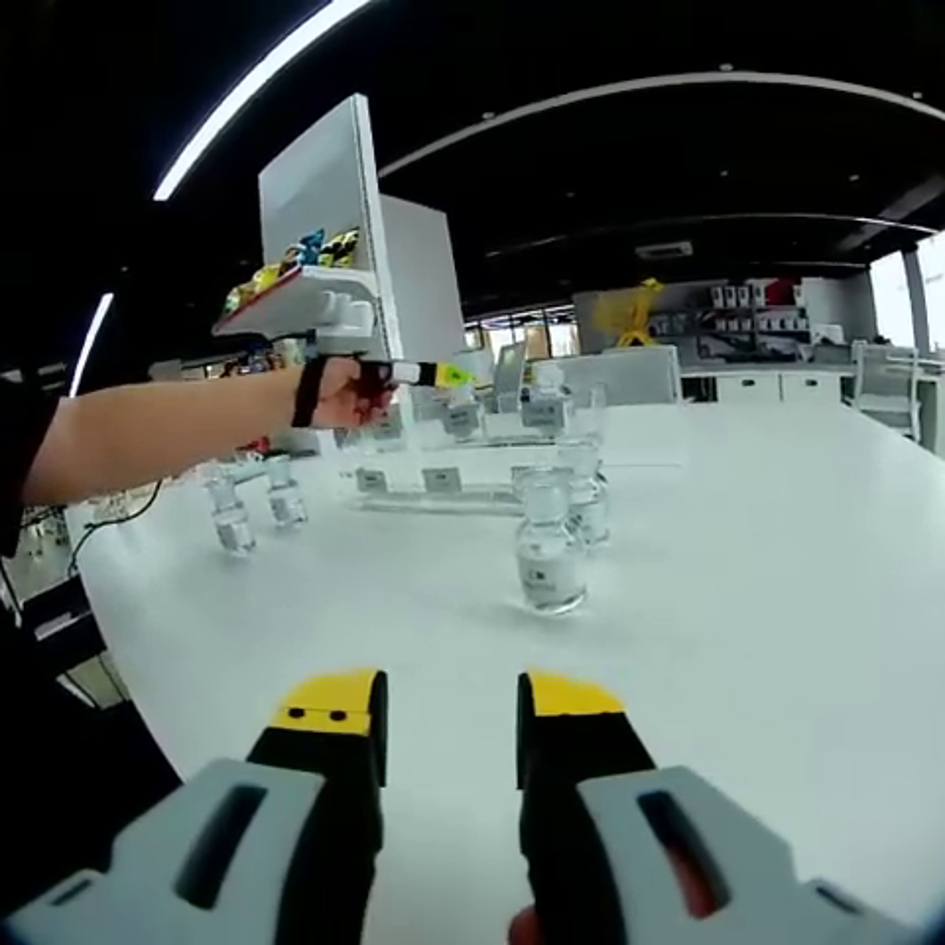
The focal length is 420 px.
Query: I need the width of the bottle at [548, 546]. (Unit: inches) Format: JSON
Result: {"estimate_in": 1.5}
